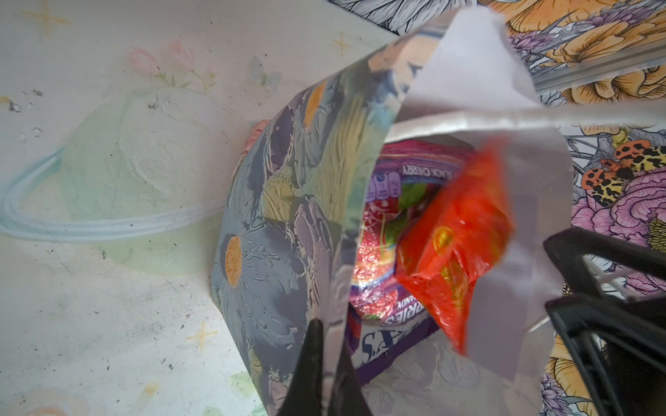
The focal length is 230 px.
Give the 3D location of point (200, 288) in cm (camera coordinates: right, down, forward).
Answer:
(-14.9, 9.2, 26.9)

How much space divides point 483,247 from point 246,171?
17.1cm

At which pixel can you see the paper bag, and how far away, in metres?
[274, 222], 0.135 metres

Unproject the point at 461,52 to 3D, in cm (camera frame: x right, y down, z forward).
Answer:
(4.8, -5.1, 8.5)

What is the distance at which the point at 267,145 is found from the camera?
5.83 inches

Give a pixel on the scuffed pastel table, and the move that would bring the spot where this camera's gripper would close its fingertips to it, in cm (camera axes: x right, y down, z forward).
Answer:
(108, 288), offset (-21.5, 2.7, 13.1)

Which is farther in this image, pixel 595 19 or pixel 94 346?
pixel 595 19

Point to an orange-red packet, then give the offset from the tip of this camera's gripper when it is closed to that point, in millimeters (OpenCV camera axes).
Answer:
[453, 252], offset (78, -22, 50)

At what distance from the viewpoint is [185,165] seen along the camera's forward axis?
10.02 inches

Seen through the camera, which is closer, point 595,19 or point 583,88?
point 595,19

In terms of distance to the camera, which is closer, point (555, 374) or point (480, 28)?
point (480, 28)

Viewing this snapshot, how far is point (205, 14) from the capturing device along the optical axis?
257 mm

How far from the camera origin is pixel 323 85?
99mm

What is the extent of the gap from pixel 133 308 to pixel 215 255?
90 mm

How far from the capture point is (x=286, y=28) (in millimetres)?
305

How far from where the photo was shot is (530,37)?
0.482 m

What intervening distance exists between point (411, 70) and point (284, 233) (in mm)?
92

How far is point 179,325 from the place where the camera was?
0.260 metres

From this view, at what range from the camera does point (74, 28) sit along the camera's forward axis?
0.205 meters

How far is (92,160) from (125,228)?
6.5 centimetres
